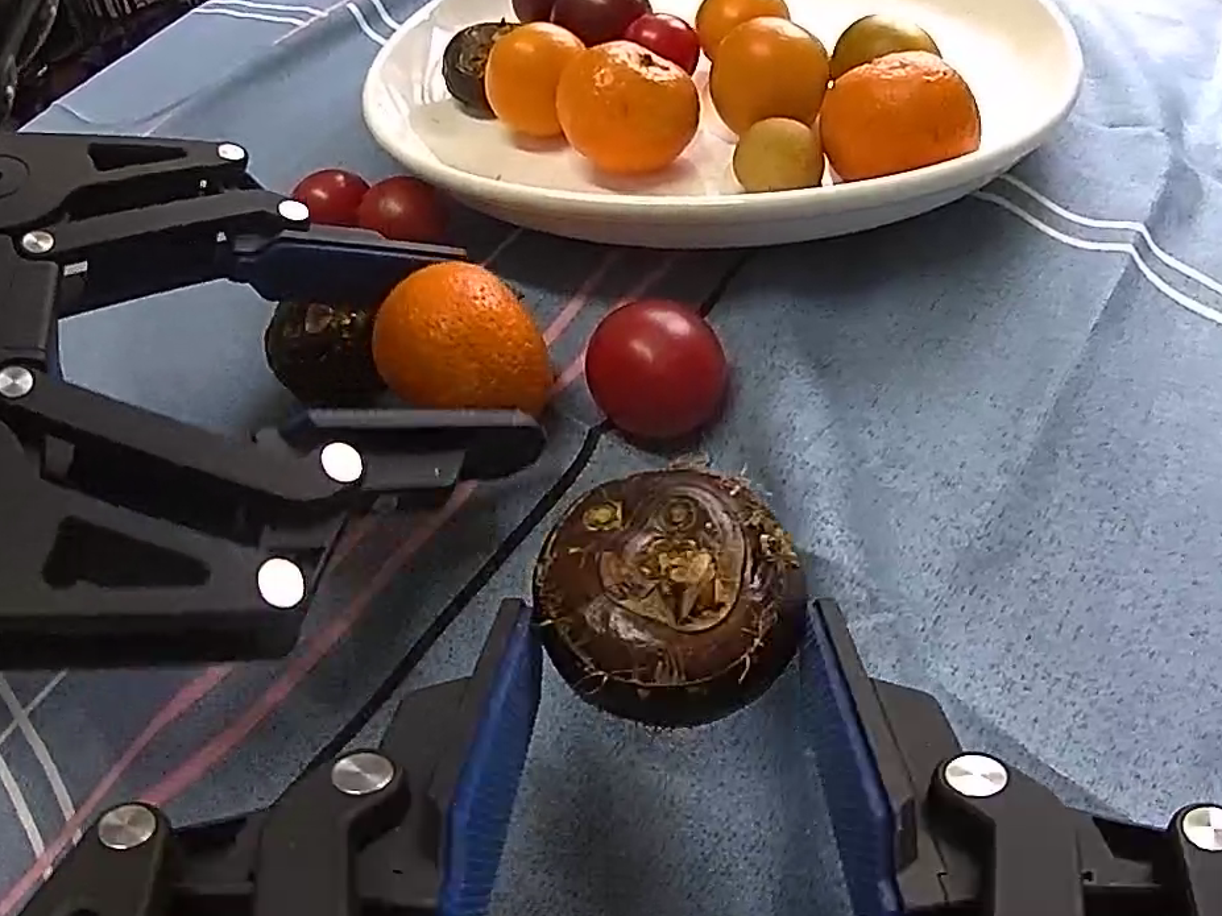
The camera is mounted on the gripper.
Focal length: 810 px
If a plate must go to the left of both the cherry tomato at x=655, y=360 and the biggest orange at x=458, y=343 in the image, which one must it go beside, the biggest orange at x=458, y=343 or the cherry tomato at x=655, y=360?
The biggest orange.

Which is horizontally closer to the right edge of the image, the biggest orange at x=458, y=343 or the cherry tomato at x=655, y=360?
The cherry tomato.

